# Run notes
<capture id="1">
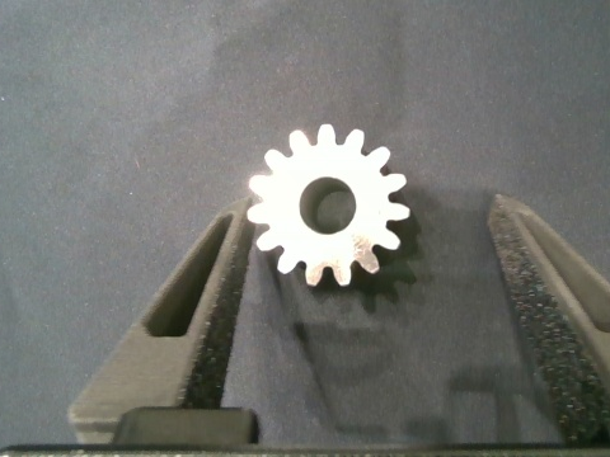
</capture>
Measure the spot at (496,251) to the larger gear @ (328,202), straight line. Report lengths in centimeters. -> 5.4 centimeters.
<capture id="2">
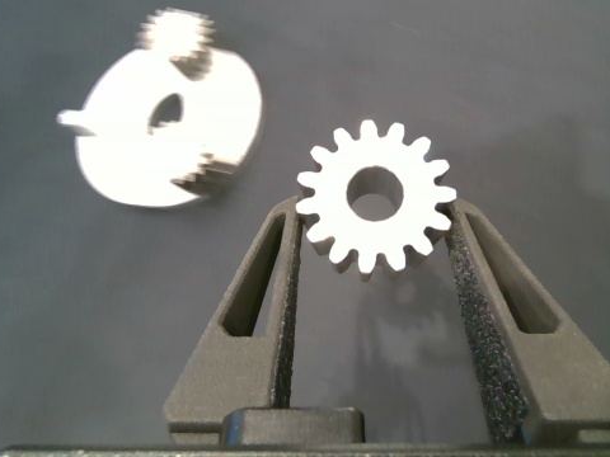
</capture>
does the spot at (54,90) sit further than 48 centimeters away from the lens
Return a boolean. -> False
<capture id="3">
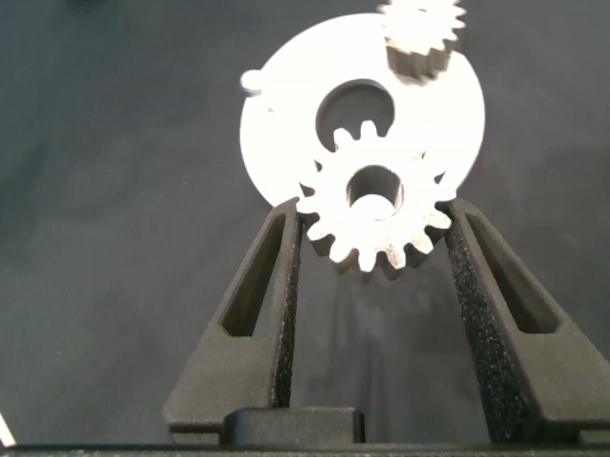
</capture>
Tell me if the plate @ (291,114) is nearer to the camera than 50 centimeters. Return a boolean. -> True
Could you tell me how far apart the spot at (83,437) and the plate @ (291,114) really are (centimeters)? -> 22.6 centimeters.
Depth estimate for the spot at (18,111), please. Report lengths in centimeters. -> 32.6 centimeters.
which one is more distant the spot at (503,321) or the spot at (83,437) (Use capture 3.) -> The spot at (83,437).
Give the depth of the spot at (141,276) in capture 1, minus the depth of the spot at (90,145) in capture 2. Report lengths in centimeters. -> -19.7 centimeters.
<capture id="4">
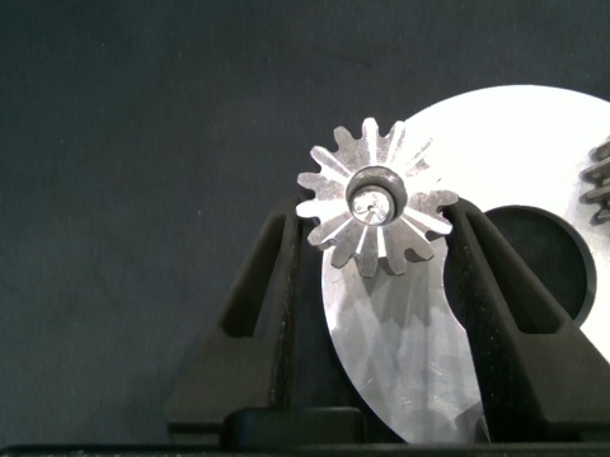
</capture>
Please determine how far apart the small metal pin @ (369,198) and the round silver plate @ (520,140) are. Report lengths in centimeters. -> 7.3 centimeters.
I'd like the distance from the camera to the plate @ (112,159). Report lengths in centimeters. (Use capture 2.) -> 32.8 centimeters.
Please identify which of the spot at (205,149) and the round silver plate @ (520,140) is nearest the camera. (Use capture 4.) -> The round silver plate @ (520,140).
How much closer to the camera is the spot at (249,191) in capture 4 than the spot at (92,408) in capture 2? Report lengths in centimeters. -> 11.5 centimeters.
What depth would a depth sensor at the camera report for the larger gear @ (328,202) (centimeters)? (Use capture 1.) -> 12.6 centimeters.
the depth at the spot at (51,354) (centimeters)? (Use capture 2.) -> 30.6 centimeters.
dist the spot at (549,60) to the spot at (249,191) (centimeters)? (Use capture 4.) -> 12.6 centimeters.
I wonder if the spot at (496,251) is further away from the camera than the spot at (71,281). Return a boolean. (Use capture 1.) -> False
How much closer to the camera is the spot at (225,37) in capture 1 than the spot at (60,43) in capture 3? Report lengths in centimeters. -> 19.4 centimeters.
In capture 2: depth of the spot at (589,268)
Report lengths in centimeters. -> 21.1 centimeters.
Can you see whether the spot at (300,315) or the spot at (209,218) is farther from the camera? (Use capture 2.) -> The spot at (209,218).
